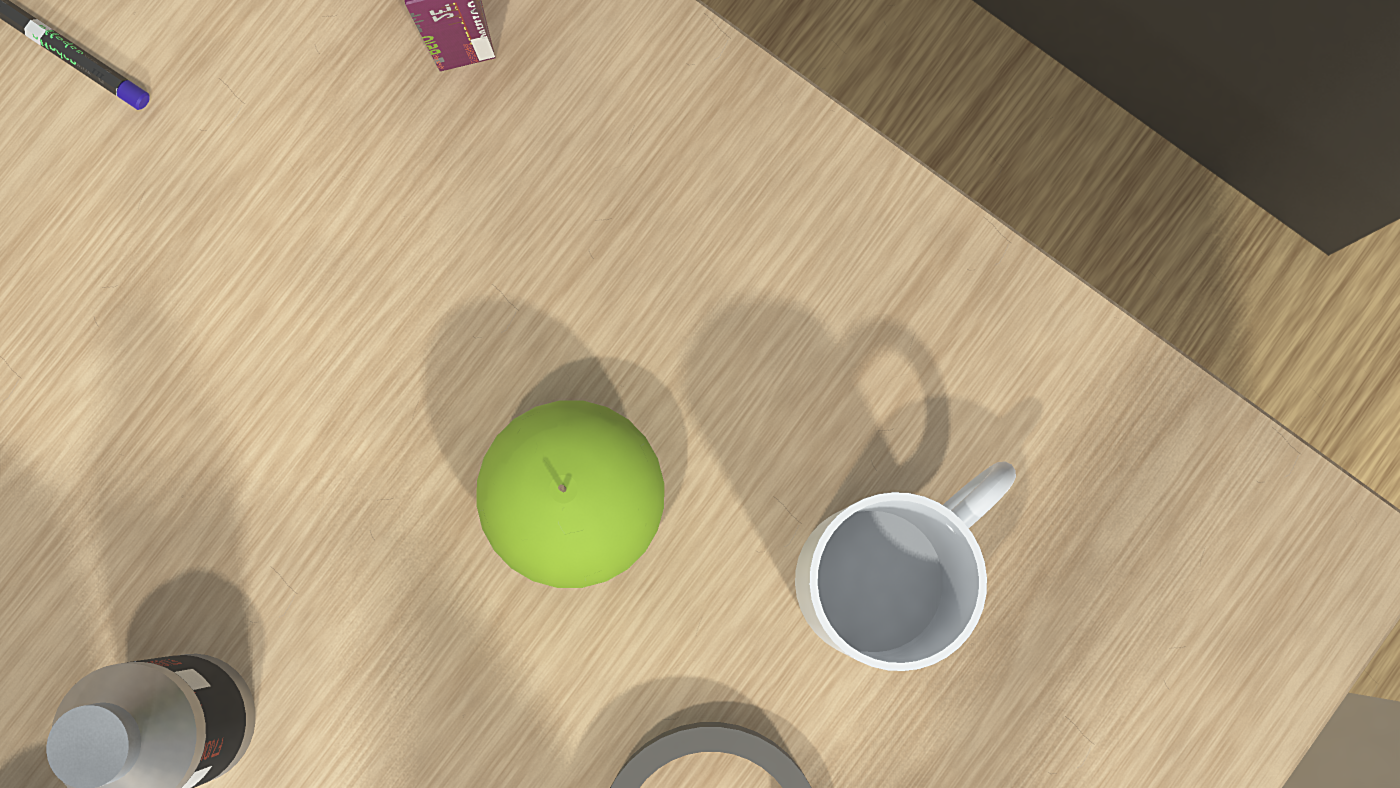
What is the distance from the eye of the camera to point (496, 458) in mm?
642

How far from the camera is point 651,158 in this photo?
2.356 feet

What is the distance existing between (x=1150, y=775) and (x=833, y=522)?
20.4cm

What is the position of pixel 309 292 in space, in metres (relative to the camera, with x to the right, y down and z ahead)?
(-0.177, -0.046, 0.711)

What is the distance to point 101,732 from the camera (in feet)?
1.879

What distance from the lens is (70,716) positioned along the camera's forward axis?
22.58 inches

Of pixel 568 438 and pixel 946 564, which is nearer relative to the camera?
pixel 568 438

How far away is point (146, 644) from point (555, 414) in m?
0.217

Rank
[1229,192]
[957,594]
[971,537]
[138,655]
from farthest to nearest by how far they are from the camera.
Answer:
[1229,192], [138,655], [957,594], [971,537]

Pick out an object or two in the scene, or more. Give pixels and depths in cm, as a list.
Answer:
- mug (899,574): 69.2 cm

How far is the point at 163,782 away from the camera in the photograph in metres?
0.600

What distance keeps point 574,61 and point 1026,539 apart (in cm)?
29.9

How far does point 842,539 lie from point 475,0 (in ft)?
0.929

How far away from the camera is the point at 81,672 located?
2.267 ft

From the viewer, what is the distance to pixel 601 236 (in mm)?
714

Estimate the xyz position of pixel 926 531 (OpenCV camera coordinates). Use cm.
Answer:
(9.8, 6.0, 68.1)

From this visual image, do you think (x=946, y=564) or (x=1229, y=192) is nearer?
(x=946, y=564)

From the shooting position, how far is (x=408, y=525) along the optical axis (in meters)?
0.698
